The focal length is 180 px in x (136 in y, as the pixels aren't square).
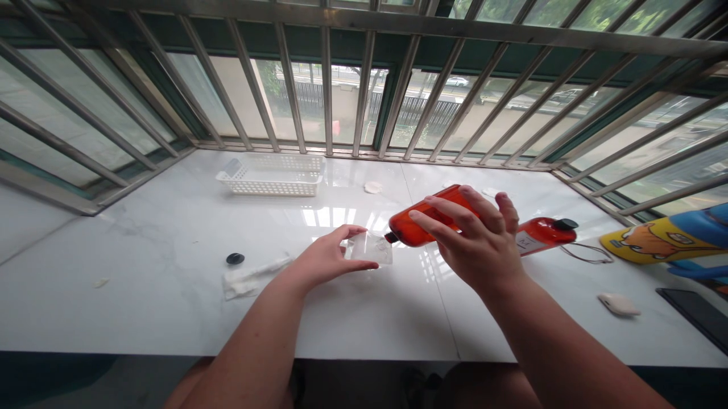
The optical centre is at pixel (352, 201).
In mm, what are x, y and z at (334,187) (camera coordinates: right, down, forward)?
(-92, -93, 874)

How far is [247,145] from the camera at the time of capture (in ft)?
2.101

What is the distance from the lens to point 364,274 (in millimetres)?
348

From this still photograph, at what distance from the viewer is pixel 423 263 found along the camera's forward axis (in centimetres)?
37.1

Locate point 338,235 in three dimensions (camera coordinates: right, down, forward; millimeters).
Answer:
(-23, 75, 303)

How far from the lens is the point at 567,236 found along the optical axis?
0.322 metres

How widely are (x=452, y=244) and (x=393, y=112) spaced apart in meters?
0.522

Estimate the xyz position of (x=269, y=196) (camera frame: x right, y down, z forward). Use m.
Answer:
(-0.237, -0.021, 0.503)

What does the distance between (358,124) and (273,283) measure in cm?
59.2

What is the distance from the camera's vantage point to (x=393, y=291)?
335 millimetres

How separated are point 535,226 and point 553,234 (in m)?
0.029

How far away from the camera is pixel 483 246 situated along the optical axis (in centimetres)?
19.5

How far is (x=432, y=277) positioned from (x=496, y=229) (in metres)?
0.226

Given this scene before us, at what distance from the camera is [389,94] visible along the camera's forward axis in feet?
1.745

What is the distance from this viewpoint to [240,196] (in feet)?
1.628

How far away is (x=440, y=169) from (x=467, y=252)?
0.625 meters

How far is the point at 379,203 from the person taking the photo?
1.127m
